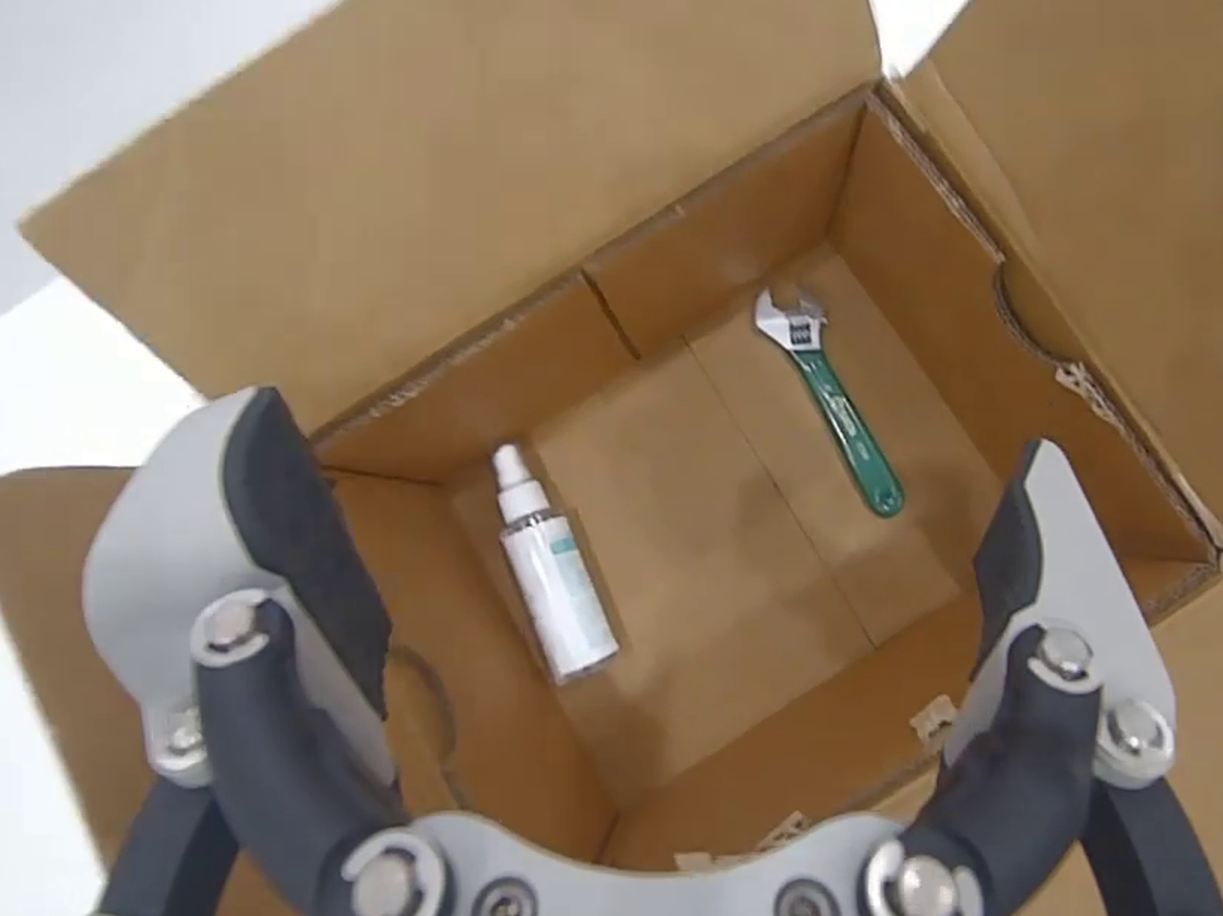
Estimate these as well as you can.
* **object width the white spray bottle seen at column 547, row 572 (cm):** 4.0
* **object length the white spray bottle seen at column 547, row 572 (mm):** 136
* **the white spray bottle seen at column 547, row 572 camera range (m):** 0.396
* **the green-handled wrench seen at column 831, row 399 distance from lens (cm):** 42.3
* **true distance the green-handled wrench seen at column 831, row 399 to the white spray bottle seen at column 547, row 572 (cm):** 19.2
